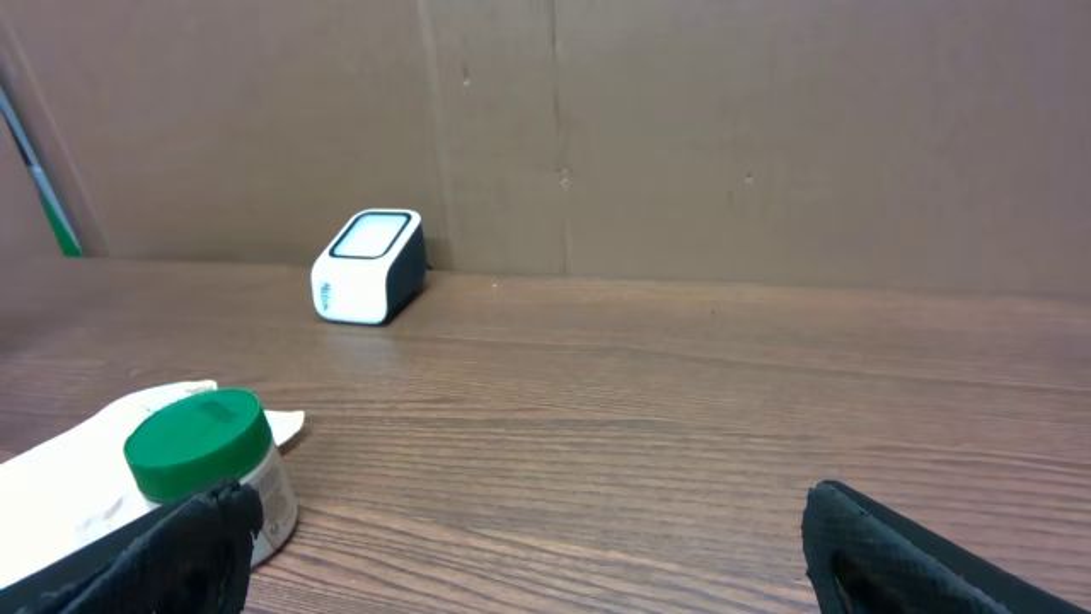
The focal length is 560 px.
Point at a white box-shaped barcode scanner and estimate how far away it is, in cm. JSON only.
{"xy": [369, 270], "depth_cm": 55.3}
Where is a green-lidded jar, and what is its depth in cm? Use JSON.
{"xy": [198, 444], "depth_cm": 27.8}
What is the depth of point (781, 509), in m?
0.322
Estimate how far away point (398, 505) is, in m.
0.345
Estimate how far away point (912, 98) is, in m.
0.490
